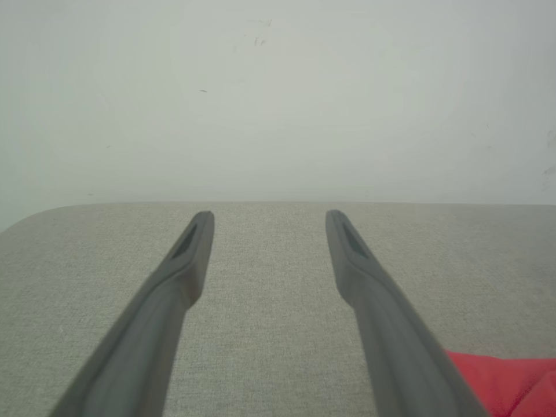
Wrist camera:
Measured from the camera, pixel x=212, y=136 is 60.3cm away.
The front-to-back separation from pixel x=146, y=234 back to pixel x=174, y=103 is 17.4cm.
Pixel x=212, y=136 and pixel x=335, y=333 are 47.5cm apart.
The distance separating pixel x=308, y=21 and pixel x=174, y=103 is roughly 30.4cm.
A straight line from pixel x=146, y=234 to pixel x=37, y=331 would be 16.3cm long.
